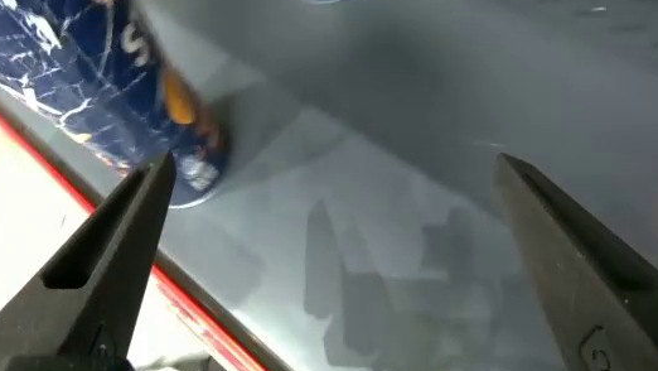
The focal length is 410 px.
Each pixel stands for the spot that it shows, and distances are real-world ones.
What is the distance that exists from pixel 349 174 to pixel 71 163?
0.683 ft

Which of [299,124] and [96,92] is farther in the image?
[299,124]

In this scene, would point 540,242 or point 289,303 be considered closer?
point 540,242

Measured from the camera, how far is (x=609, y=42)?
1.006ft

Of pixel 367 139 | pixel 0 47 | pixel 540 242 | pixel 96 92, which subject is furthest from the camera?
pixel 367 139

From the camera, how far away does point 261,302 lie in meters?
0.26

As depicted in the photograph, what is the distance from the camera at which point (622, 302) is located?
7.6 centimetres

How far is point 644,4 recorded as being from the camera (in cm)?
31.4

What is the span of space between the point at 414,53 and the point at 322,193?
134 mm

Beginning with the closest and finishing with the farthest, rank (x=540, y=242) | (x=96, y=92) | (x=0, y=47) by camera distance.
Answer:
(x=540, y=242)
(x=0, y=47)
(x=96, y=92)

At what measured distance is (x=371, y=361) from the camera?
23.9cm

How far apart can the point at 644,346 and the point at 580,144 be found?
0.24 meters

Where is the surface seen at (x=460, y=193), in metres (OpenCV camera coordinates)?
(0.085, 0.005, 0.273)

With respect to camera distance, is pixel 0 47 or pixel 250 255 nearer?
pixel 0 47

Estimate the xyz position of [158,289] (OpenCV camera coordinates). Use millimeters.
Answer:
(-113, 69, 268)

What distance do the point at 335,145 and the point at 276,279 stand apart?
10.1 centimetres

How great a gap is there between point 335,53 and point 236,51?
0.08 meters

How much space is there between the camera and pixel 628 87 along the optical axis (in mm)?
294

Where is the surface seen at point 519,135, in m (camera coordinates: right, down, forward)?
(0.129, -0.034, 0.286)

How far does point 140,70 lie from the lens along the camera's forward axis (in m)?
0.17

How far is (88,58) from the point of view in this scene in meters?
0.15

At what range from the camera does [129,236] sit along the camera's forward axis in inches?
3.50

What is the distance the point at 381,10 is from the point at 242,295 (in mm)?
247
